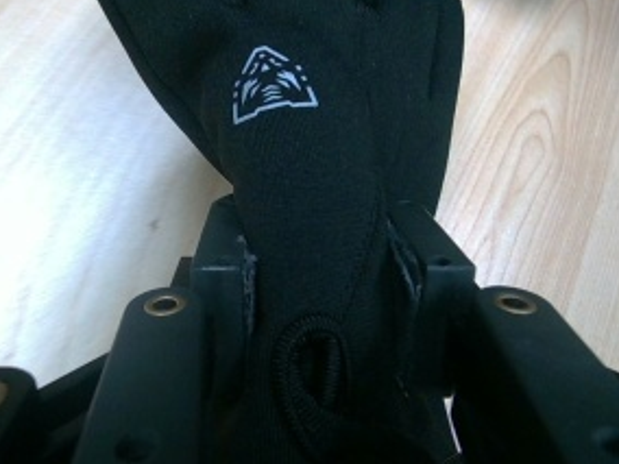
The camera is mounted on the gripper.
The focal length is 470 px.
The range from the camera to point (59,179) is 17 centimeters.
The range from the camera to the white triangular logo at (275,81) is 10 centimeters.
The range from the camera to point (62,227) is 16 centimeters.
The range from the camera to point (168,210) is 17 centimeters.
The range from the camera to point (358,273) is 9 centimeters.
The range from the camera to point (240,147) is 9 centimeters.
